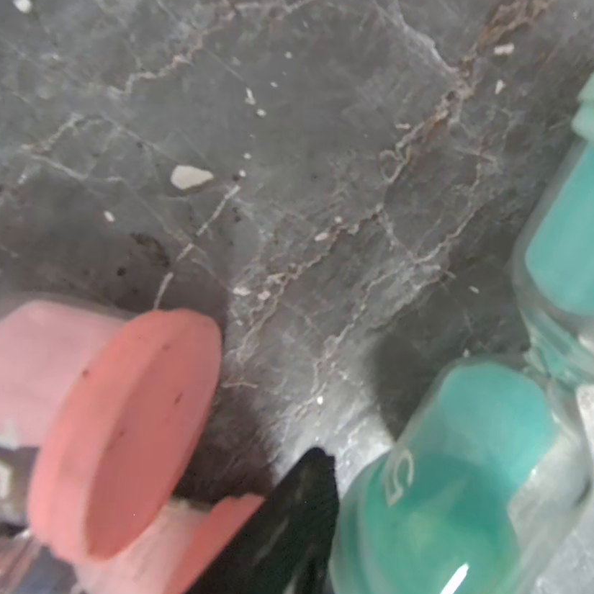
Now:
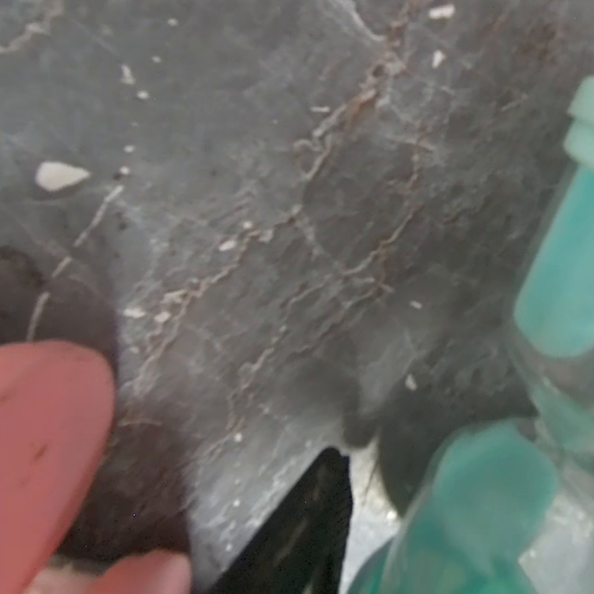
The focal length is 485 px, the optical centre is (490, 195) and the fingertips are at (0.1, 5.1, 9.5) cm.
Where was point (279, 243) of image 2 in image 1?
[363, 235]
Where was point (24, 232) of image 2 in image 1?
[157, 223]
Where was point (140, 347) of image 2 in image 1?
[244, 320]
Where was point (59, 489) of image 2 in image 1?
[185, 432]
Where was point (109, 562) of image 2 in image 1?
[213, 502]
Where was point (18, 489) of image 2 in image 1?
[164, 425]
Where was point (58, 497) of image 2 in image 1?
[184, 439]
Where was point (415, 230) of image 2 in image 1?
[476, 226]
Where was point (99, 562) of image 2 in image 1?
[205, 502]
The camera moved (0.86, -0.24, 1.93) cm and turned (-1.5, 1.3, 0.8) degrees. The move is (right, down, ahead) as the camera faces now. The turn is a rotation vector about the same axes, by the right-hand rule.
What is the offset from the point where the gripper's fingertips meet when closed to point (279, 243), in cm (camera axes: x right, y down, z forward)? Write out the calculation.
Match in image 1: (363, 235)
Lens distortion: small
With the camera's turn undone = (363, 235) rotated by (1.5, -1.3, -0.8) degrees = (352, 224)
Shift in x = 352 - 279 = 73 px
Pixels from centre = 352 - 490 = -138 px
Depth = (focal length × move right - pixels from centre × move ahead) / shift = (485 × 0.86 - (-138) × 1.93) / 73 = (417.1 - (-266.34)) / 73 = 683.44 / 73 = 9.4 cm
Right of the camera = (x - centre x) × depth / focal length = (279 - 490) × 9.4 / 485 = -4.1 cm
Down from the camera = (y - centre y) × depth / focal length = (243 - 195) × 9.4 / 485 = 0.9 cm
From the fingertips = (right, down, depth) - fingertips = (-4.1, 0.9, 9.4) - (0.1, 5.1, 9.5) = (-4.2, -4.2, -0.1) cm
Between the fingers? no
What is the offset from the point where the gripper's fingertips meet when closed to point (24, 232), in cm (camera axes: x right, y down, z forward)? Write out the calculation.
Match in image 1: (157, 223)
Lens distortion: small
With the camera's turn undone = (157, 223) rotated by (1.5, -1.3, -0.8) degrees = (141, 215)
Shift in x = 141 - 24 = 117 px
Pixels from centre = 141 - 490 = -349 px
Depth = (focal length × move right - pixels from centre × move ahead) / shift = (485 × 0.86 - (-349) × 1.93) / 117 = (417.1 - (-673.57)) / 117 = 1090.67 / 117 = 9.3 cm
Right of the camera = (x - centre x) × depth / focal length = (24 - 490) × 9.3 / 485 = -8.9 cm
Down from the camera = (y - centre y) × depth / focal length = (232 - 195) × 9.3 / 485 = 0.7 cm
From the fingertips = (right, down, depth) - fingertips = (-8.9, 0.7, 9.3) - (0.1, 5.1, 9.5) = (-9.0, -4.4, -0.2) cm
Between the fingers? no
